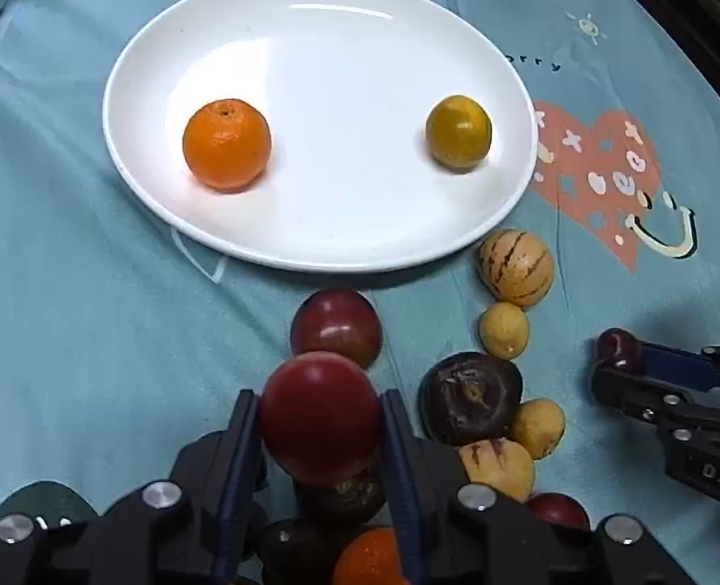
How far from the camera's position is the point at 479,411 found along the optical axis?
20.7 cm

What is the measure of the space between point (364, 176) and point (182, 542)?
0.745 feet

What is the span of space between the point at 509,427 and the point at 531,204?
0.459 ft

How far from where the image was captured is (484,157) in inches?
10.46

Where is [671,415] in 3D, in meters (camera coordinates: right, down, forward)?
(0.131, 0.052, 0.173)

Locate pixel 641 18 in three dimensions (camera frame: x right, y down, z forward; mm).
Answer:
(317, -293, 417)

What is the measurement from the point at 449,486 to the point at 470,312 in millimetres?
167

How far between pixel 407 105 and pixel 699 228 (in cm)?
24.1

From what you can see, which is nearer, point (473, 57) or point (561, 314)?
point (561, 314)

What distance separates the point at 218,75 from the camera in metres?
0.29

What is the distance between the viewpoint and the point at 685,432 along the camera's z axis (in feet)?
0.51

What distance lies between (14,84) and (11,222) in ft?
0.41

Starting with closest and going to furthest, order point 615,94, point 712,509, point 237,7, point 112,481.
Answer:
1. point 112,481
2. point 712,509
3. point 237,7
4. point 615,94

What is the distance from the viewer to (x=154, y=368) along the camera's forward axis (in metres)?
0.21

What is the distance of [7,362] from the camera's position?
0.19m

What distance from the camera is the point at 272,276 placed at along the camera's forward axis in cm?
23.7

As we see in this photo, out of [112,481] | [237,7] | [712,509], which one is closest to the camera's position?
[112,481]

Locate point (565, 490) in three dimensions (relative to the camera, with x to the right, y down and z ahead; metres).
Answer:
(0.103, 0.098, 0.216)

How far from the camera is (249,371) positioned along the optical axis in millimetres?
216

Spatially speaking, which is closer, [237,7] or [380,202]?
[380,202]

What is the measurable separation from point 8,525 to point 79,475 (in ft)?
0.47

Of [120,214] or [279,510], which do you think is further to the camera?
[120,214]

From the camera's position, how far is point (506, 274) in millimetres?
228
